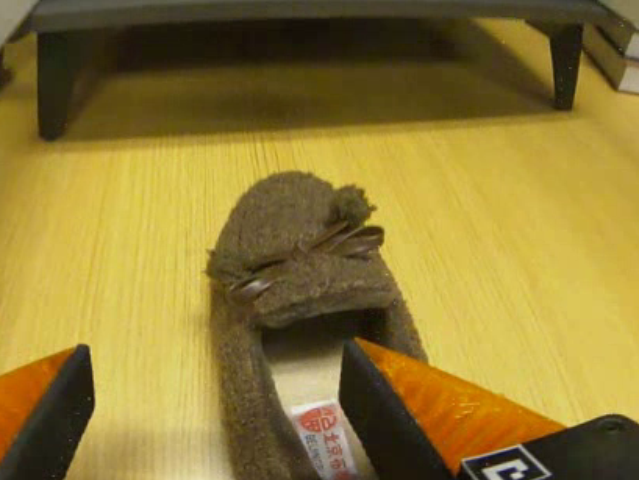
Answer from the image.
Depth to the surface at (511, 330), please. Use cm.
Close to 27 cm.

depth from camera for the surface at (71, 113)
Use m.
Roughly 0.36 m.

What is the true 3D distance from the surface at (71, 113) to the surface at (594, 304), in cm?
Straight line: 42 cm.

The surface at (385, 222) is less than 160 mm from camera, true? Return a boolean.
False

